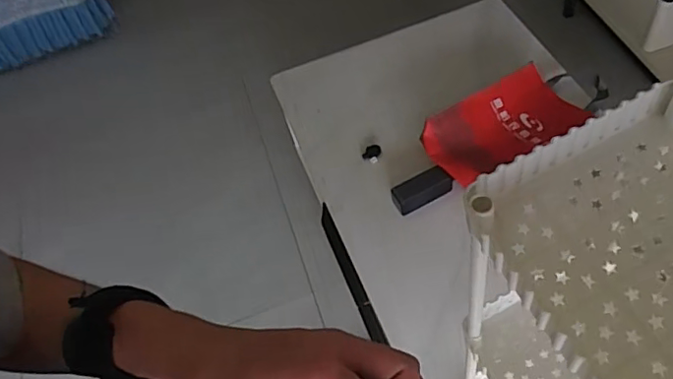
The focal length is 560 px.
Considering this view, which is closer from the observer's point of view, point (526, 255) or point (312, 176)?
point (526, 255)

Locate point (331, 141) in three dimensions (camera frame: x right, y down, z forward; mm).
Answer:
(-5, -120, 1428)

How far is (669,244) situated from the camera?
1.132 feet

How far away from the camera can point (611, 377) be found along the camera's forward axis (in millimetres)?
311

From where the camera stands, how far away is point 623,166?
387 mm

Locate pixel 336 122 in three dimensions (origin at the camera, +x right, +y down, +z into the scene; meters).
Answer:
(0.008, -0.178, 1.518)

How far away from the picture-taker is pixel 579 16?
7.133 feet

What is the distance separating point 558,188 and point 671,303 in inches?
4.20

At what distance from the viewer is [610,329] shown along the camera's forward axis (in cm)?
32.6

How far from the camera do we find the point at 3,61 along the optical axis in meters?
2.511

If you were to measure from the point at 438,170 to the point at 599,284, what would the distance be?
879mm

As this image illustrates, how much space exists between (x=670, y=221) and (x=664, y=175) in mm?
39

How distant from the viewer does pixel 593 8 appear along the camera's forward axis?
6.671 ft

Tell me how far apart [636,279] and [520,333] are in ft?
0.805

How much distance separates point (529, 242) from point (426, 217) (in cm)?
90.3

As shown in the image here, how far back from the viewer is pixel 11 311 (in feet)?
1.231

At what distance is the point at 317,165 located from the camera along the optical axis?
4.780 feet

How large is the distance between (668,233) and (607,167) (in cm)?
6.4

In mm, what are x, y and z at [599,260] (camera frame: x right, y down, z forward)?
(174, 47, 350)
